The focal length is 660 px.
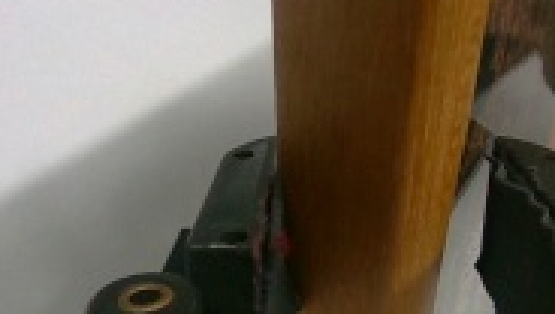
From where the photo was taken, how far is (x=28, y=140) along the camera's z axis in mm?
212

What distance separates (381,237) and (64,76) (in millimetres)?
177

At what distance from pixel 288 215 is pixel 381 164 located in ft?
0.07

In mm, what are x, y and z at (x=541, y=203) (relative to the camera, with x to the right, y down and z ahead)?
(33, 6, 80)

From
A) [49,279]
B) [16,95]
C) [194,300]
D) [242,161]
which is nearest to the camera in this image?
[194,300]

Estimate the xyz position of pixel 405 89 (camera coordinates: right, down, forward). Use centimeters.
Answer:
(1.4, -0.7, 6.9)

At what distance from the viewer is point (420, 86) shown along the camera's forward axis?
68mm

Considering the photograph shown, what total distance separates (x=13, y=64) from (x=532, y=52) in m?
0.18

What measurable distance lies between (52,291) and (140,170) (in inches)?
1.90

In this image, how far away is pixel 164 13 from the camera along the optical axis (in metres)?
0.26

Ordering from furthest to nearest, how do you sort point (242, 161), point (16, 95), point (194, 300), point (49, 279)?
point (16, 95) > point (49, 279) > point (242, 161) > point (194, 300)

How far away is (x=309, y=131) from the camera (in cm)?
8.3

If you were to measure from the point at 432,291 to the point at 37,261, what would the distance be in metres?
0.13

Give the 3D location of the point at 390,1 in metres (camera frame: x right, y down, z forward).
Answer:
(0.012, -0.016, 0.066)

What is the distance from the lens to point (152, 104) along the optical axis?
0.23m

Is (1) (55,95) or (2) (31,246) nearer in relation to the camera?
(2) (31,246)

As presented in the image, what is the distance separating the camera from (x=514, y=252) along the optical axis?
0.274 ft

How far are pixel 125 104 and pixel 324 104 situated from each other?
0.16 m

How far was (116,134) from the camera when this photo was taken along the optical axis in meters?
0.22

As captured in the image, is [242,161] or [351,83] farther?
[242,161]

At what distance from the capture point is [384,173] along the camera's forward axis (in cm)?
7.6

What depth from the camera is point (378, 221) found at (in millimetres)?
80

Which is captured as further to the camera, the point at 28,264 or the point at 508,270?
the point at 28,264
